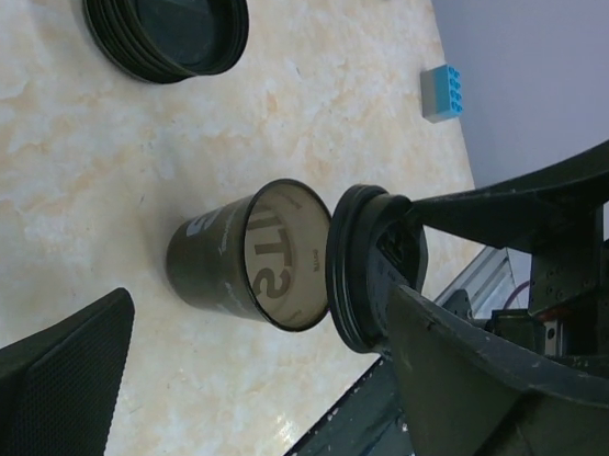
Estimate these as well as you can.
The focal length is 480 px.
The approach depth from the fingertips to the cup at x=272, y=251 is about 5 in.
